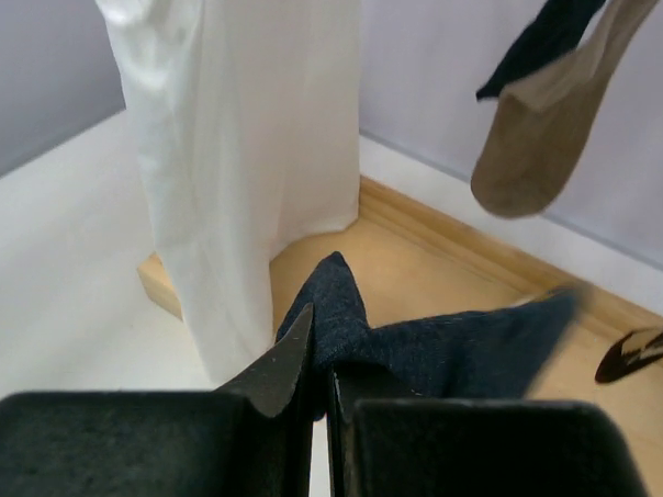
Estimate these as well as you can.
Operator: Which is at less depth: the point at [394, 21] or the point at [322, 77]?
Robot: the point at [322, 77]
Operator: Camera-to-point at [222, 44] range?
Robot: 0.182 m
Operator: Of the point at [304, 58] and the point at [159, 42], which one is farther from the camera?
Robot: the point at [304, 58]
